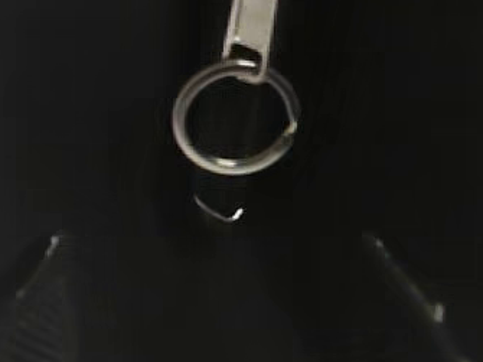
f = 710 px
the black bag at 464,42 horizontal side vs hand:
Right.
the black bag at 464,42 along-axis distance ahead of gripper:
0.5 in.
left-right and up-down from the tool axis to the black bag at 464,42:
1.6 in to the right, 1.7 in up.
